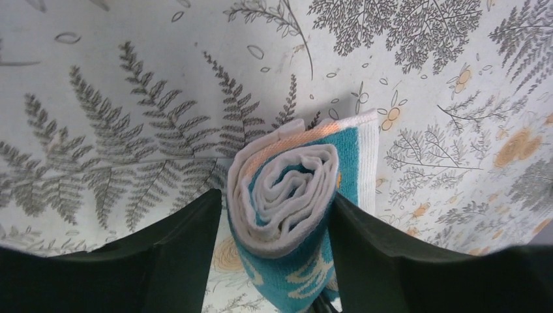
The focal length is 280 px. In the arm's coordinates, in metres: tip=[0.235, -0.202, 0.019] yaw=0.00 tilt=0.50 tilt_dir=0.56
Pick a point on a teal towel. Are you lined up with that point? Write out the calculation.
Teal towel: at (298, 164)
Spot straight below the gripper: (272, 196)
Offset right in the picture ≈ 0.008 m
Offset up in the picture ≈ 0.025 m
Picture right, in the arm's axes = (cos(yaw), sin(yaw)) = (cos(0.00), sin(0.00)) = (1.000, 0.000)
Picture up, in the arm's axes = (-sin(yaw), cos(yaw)) = (0.000, 1.000)
Move = offset right · picture right + offset up · picture up = 0.008 · (1.000, 0.000) + 0.025 · (0.000, 1.000) = (0.008, 0.025) m
New position = tip + move = (0.235, -0.202) + (0.008, 0.025) = (0.243, -0.177) m
Length of the move = √(0.008² + 0.025²) = 0.026 m
Lined up (within 0.02 m)? 0.026 ≥ 0.02, so no
